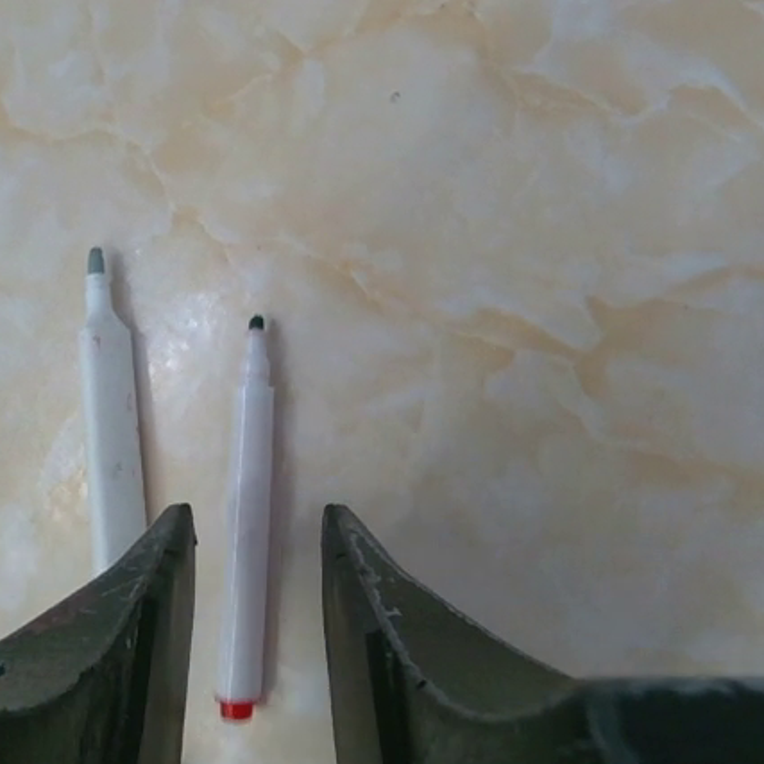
Range to the magenta-ended pen at (x=240, y=636) in cm? Answer in JSON.
Answer:
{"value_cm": 16.9}
